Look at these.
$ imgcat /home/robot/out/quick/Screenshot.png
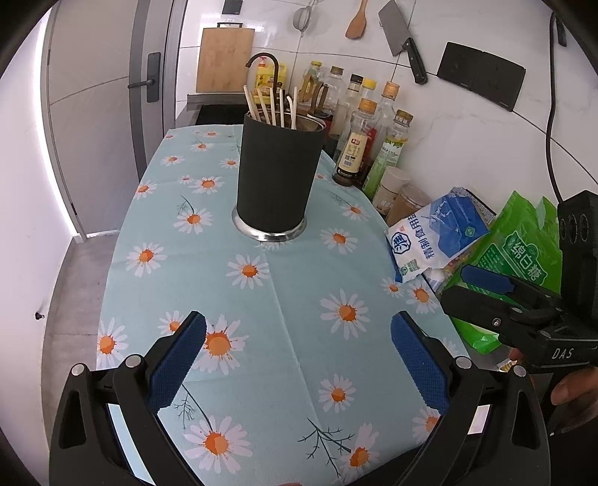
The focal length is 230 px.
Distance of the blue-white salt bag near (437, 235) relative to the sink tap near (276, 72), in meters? 0.987 metres
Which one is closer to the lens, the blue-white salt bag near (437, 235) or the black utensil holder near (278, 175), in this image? the black utensil holder
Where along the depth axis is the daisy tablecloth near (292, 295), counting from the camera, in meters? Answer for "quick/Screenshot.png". 0.279 metres
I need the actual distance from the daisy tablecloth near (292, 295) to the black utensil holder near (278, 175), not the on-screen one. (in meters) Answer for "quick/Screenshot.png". 0.146 metres
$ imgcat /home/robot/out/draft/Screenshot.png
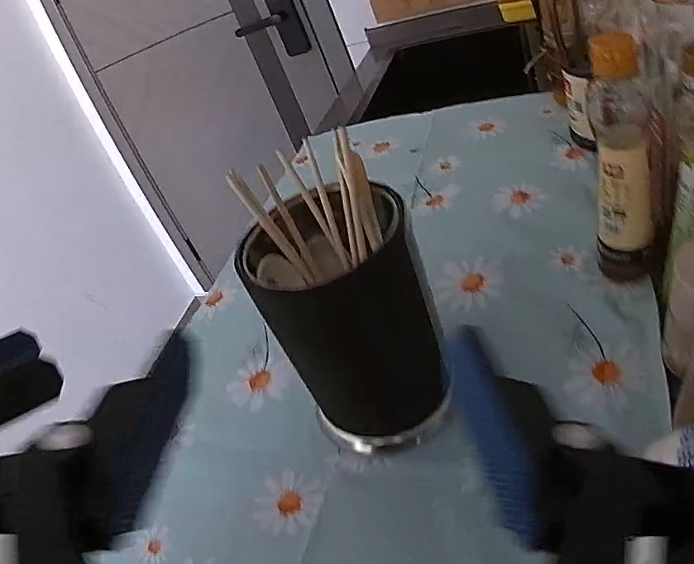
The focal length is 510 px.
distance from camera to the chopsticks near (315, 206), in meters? 0.339 metres
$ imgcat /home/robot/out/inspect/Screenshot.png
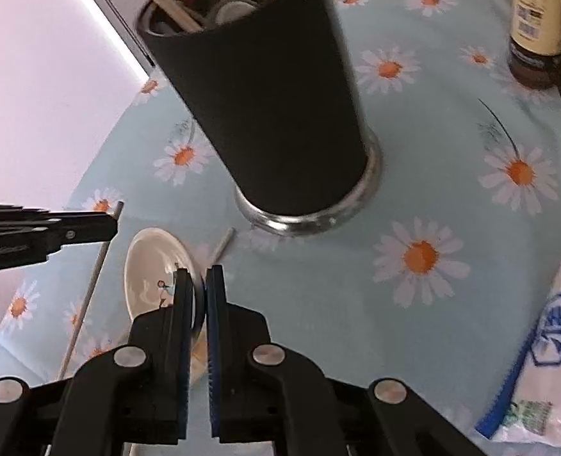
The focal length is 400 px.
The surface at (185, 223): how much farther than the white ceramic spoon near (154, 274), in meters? 0.178 metres
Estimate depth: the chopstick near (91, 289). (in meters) 0.309 metres
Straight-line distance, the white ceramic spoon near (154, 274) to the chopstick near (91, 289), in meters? 0.209 metres
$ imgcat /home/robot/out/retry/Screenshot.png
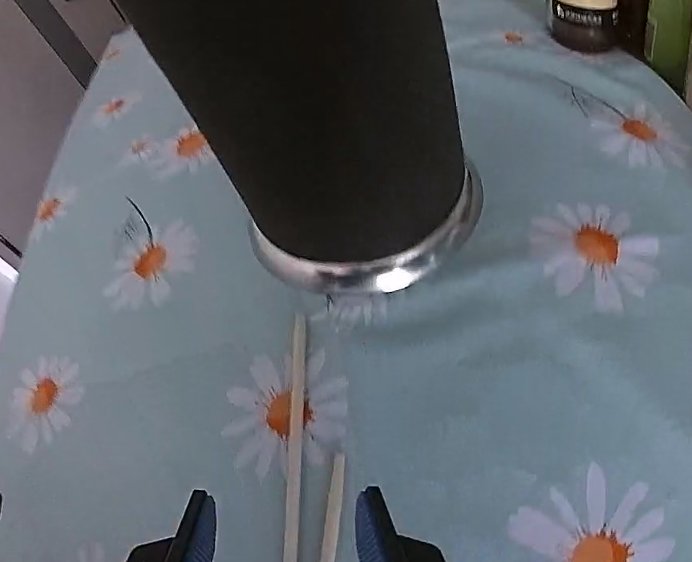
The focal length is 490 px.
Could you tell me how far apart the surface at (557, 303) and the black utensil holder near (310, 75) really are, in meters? 0.131 metres
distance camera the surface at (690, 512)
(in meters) 0.132 metres
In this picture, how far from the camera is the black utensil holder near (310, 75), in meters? 0.142 metres
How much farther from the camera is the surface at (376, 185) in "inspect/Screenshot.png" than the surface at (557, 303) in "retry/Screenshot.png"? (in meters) 0.086 metres
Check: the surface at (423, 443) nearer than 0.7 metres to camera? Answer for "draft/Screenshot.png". yes
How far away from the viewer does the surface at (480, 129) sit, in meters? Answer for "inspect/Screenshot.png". 0.273 metres
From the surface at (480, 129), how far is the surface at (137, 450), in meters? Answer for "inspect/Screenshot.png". 0.338 metres
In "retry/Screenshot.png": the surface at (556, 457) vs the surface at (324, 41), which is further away the surface at (556, 457)
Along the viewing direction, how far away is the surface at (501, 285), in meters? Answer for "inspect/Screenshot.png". 0.215 metres
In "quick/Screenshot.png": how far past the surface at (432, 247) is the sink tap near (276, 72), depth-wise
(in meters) 0.496 metres
